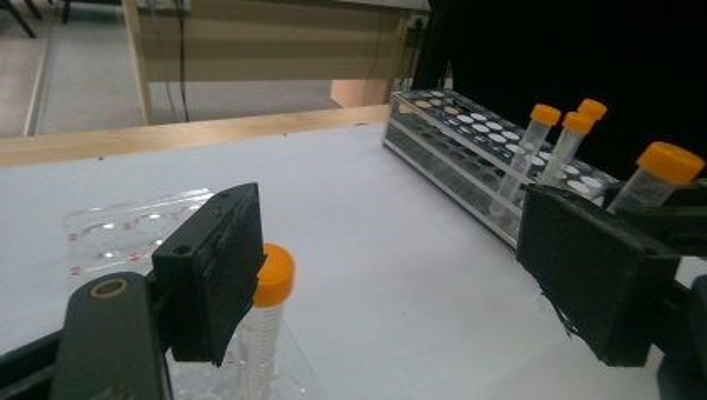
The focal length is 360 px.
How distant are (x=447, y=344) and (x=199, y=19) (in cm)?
146.7

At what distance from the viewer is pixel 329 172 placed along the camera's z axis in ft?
1.336

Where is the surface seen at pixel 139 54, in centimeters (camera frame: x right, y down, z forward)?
(-78.5, -53.6, 131.9)

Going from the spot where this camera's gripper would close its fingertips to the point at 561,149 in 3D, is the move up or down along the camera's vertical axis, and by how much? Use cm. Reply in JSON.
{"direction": "up", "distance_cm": 4.8}

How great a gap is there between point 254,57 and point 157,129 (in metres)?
1.168

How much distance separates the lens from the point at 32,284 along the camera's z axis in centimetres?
23.5

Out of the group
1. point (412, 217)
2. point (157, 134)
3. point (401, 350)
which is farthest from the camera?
point (157, 134)

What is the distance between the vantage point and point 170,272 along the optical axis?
6.5 centimetres

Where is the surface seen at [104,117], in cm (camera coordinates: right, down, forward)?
(-124.0, -41.2, 179.1)

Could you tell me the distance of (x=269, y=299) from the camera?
0.120 meters

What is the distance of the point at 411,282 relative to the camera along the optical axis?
0.959 feet

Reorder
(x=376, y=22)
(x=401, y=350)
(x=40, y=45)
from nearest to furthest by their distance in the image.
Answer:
(x=401, y=350)
(x=376, y=22)
(x=40, y=45)

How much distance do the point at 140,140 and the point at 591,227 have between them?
0.473 metres

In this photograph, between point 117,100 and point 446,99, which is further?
point 117,100

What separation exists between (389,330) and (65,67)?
9.222 ft

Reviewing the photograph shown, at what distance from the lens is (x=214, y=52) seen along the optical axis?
141.8 centimetres

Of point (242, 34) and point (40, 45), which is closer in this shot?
point (242, 34)

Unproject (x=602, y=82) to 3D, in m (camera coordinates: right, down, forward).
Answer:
(0.655, -0.308, 0.941)

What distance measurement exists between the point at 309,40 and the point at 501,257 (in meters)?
1.468

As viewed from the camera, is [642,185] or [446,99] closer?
[642,185]

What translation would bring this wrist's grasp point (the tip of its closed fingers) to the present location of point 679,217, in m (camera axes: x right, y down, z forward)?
(0.135, 0.006, 0.048)

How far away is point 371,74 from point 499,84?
2.220ft

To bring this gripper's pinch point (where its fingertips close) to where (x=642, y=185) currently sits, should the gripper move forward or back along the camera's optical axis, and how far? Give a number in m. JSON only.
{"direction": "forward", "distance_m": 0.055}

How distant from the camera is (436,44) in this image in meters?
1.448

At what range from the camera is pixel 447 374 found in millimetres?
233

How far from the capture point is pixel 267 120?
53.0cm

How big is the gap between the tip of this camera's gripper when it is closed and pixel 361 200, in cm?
26.2
